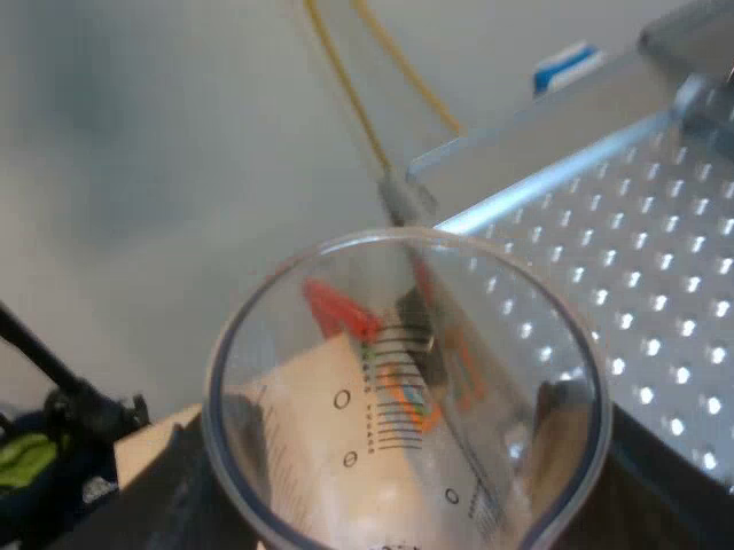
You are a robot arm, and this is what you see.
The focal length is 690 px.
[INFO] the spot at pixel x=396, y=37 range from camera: 107cm
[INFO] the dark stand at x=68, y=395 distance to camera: 93cm
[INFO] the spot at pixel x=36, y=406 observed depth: 137cm
